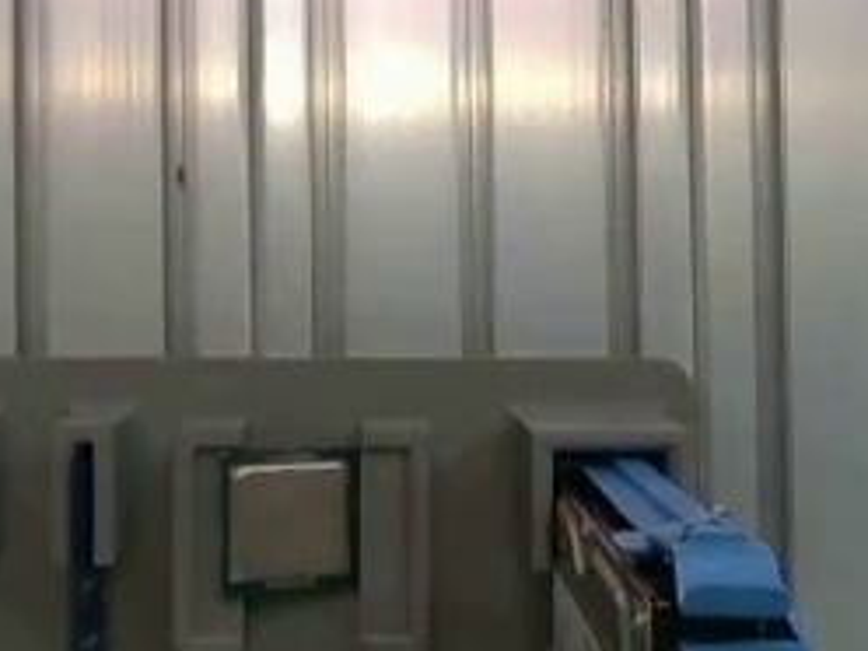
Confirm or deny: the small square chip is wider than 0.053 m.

no

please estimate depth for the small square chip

0.356 m

